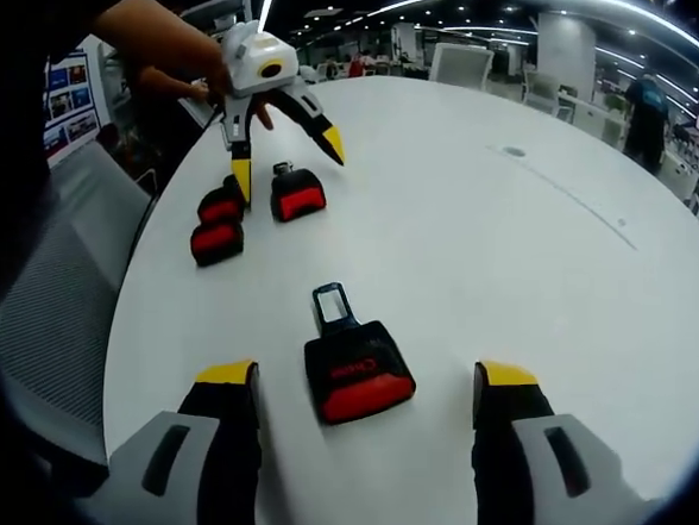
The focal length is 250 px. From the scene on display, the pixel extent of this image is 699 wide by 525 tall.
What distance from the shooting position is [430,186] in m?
0.273

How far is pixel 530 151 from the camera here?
34.6cm

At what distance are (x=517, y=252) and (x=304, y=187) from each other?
20.9 cm

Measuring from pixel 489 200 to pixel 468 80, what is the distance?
140.5 centimetres

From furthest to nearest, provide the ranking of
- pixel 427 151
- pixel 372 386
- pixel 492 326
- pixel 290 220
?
pixel 427 151 > pixel 290 220 > pixel 492 326 > pixel 372 386

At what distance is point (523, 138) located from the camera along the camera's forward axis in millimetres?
395

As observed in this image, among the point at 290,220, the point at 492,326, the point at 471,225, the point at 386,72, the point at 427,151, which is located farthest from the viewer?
the point at 386,72

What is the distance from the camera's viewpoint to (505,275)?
172mm

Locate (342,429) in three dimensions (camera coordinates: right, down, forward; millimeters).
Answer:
(-4, 91, 115)

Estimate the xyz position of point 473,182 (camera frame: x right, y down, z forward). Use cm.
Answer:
(15.3, -9.8, 27.3)

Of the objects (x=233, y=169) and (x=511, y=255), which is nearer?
(x=511, y=255)

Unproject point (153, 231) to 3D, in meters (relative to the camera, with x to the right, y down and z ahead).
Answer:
(-0.300, -0.045, 0.297)

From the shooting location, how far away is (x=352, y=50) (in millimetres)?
4155

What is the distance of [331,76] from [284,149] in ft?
16.369

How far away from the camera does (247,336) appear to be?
16.4 centimetres

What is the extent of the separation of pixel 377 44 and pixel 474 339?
20.348ft

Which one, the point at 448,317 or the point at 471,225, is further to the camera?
the point at 471,225

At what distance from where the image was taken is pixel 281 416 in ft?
0.403

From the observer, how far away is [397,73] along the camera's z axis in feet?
13.286

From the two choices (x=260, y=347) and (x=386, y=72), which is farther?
(x=386, y=72)

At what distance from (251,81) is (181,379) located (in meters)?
0.280

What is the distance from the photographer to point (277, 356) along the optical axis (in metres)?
0.151

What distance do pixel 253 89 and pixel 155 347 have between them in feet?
0.896
